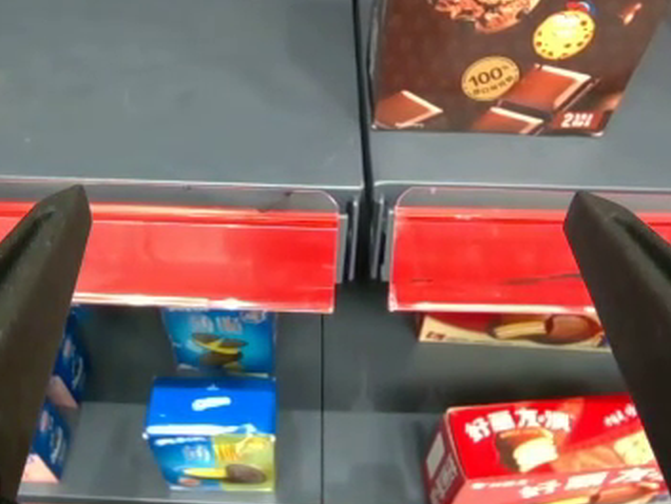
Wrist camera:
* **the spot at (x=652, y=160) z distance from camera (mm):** 236
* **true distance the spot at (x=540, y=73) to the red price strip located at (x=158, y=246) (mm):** 146
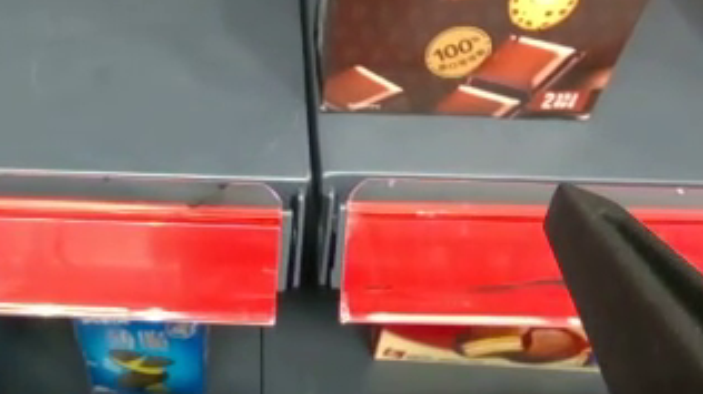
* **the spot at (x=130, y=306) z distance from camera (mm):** 220
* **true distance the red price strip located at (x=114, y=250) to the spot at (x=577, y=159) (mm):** 145
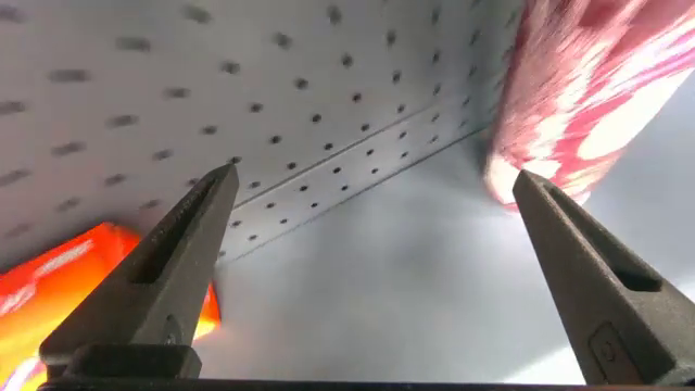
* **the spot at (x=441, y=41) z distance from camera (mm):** 192
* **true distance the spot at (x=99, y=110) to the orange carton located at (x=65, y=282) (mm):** 87
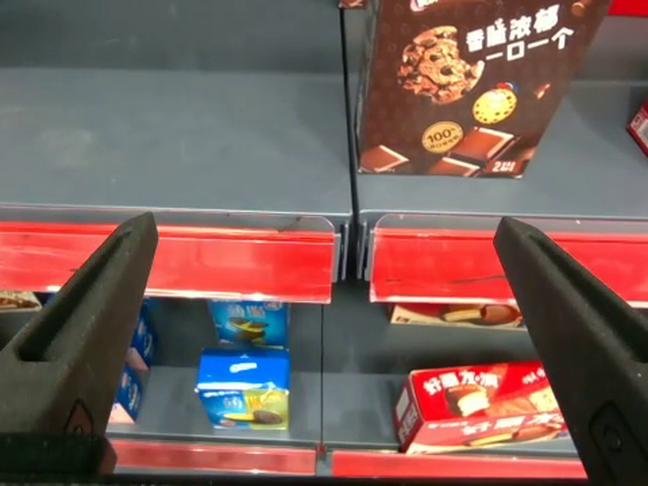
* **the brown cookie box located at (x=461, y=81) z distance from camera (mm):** 198
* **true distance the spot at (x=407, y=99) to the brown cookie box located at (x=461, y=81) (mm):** 24
